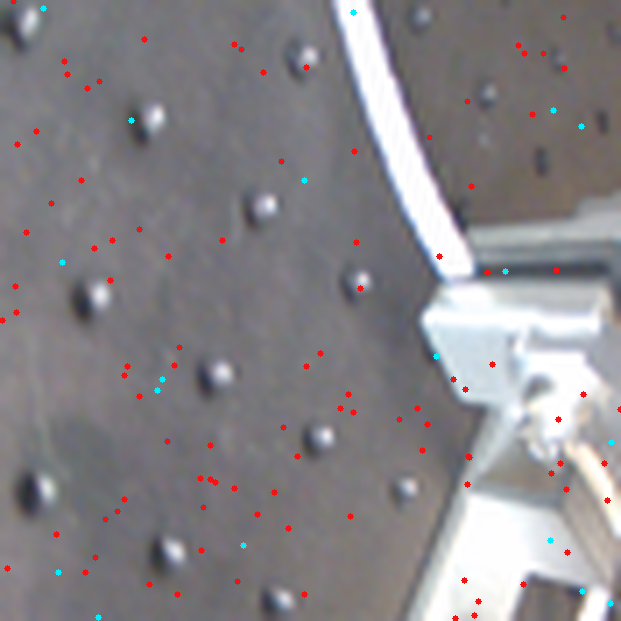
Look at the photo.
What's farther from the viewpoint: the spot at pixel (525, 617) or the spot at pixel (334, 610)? The spot at pixel (525, 617).
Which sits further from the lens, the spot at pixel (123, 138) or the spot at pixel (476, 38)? The spot at pixel (476, 38).
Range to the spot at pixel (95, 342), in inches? 5 in.
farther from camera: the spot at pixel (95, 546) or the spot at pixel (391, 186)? The spot at pixel (391, 186).
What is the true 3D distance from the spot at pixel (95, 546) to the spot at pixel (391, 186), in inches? 3 in.
